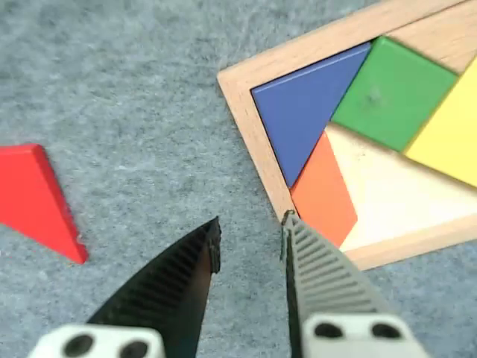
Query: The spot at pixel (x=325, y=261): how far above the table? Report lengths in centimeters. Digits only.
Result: 6.6
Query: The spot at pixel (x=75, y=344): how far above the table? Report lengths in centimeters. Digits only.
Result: 9.7
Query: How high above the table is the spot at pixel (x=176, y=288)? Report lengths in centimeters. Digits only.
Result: 7.5
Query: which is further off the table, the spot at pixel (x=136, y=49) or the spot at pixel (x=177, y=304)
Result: spot at pixel (x=177, y=304)
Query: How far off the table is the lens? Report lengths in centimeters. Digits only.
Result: 14.2
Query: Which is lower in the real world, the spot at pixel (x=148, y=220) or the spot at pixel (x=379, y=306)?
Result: spot at pixel (x=148, y=220)
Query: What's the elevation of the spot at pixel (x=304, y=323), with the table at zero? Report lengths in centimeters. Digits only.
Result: 9.1
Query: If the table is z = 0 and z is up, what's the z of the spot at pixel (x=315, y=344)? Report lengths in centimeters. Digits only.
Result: 9.7
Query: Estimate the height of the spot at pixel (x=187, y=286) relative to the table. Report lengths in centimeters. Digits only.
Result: 7.4
